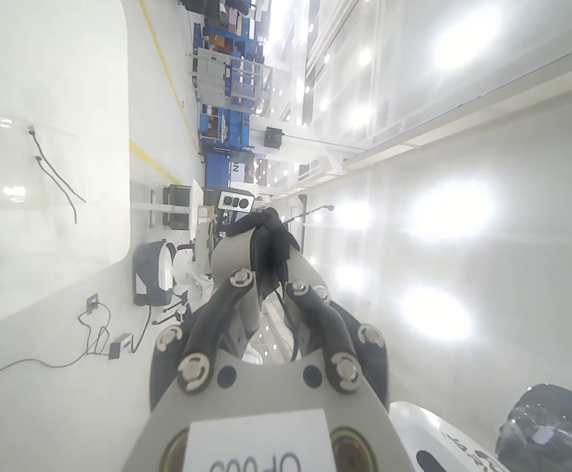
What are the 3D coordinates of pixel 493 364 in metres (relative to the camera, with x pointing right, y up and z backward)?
(3.446, -2.059, -3.145)

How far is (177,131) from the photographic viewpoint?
10.697 ft

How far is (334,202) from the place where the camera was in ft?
18.82

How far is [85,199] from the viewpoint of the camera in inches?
14.42

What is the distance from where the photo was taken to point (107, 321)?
1655 millimetres

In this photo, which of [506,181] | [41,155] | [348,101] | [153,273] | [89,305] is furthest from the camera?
[348,101]

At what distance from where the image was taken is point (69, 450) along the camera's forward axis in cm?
129.9

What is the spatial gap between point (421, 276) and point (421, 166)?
7.210 ft

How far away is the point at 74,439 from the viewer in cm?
134.0

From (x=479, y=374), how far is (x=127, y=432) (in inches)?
198.13

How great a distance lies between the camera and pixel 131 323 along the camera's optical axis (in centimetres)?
208.4

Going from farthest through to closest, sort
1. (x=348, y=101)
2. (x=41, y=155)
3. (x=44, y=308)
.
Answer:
(x=348, y=101)
(x=44, y=308)
(x=41, y=155)

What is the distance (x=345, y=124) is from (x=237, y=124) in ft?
9.23

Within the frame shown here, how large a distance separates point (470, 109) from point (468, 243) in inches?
85.44

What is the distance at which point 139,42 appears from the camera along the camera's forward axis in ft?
6.14

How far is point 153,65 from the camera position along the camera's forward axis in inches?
86.50

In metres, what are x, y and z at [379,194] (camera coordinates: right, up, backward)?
(2.472, 0.943, -4.706)

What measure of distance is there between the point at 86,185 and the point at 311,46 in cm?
717.1

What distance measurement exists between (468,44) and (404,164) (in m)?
1.97

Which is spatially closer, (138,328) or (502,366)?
(138,328)

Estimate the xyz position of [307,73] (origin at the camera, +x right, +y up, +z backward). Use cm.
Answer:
(90.6, 452.6, -561.8)

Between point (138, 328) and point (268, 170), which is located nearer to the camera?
point (138, 328)

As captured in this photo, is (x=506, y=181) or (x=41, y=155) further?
(x=506, y=181)
